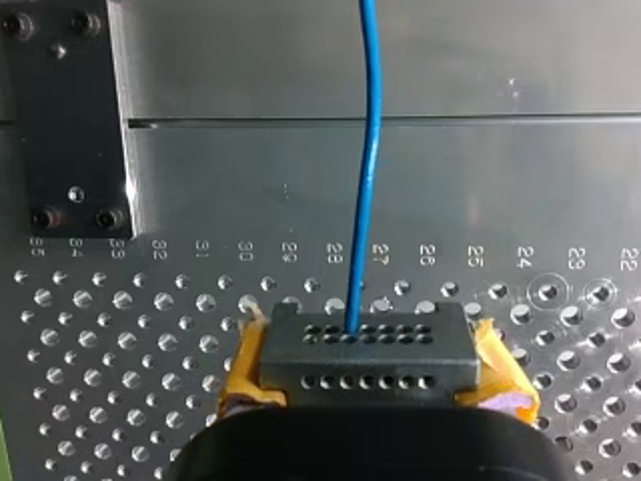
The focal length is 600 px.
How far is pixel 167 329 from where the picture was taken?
11.21 inches

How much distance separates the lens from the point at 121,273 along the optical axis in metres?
0.283

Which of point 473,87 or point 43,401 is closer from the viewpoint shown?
point 473,87

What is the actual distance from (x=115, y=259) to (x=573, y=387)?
211 millimetres

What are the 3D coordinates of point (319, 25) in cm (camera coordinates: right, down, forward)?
(0.0, -8.4, 24.0)

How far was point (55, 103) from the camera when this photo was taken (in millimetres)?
266

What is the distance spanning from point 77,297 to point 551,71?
23.0 centimetres

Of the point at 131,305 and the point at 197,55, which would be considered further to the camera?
the point at 131,305

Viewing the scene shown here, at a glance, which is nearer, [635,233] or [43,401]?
[635,233]

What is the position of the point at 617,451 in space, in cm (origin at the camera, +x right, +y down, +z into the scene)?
(13.0, 9.2, 25.5)

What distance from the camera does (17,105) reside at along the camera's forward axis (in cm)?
27.0

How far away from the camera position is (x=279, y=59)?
0.807ft

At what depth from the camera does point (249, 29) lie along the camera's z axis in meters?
0.246

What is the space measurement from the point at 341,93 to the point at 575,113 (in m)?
0.091

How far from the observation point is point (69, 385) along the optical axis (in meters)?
0.303

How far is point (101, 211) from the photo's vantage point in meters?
0.270

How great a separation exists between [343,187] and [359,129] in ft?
0.081

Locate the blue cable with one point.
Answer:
[369, 149]
